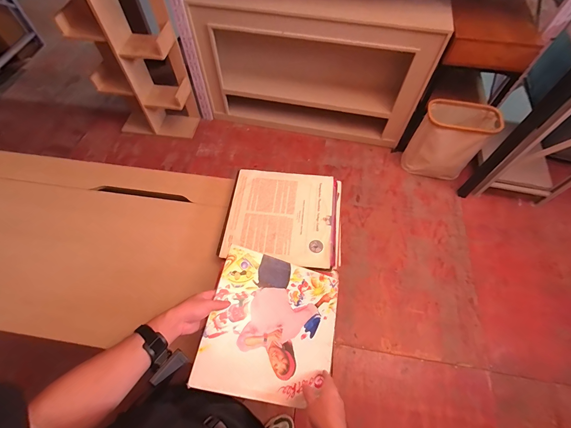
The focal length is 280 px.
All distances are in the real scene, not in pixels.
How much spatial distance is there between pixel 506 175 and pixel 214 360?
190.4cm

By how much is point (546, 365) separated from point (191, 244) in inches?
67.45

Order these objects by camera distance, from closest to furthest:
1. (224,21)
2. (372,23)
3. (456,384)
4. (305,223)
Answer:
(305,223)
(456,384)
(372,23)
(224,21)

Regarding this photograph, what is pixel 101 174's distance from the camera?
38.12 inches

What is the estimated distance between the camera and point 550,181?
66.90 inches

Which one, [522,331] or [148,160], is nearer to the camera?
[522,331]

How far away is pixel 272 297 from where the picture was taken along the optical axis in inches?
27.25

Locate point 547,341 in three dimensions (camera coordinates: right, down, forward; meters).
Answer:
(1.274, 0.623, 1.392)

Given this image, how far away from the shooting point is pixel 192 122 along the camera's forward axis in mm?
2246

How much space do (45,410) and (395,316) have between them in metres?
1.497

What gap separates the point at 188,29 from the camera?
1762 mm

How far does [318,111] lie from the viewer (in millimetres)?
2150

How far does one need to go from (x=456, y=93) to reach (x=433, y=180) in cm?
55.2

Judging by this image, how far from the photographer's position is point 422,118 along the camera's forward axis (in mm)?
1796

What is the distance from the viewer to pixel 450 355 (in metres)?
1.410

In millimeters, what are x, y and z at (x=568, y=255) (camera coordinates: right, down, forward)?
(1611, 240, 1645)

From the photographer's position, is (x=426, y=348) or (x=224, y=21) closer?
(x=426, y=348)

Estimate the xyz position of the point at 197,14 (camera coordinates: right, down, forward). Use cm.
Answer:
(-52.4, -118.3, 171.1)

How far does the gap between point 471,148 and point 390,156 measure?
19.51 inches

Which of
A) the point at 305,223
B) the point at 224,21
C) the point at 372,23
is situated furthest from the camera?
the point at 224,21

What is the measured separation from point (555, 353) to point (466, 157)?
43.92 inches

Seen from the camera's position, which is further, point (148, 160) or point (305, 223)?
point (148, 160)

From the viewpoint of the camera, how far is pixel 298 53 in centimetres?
193.0
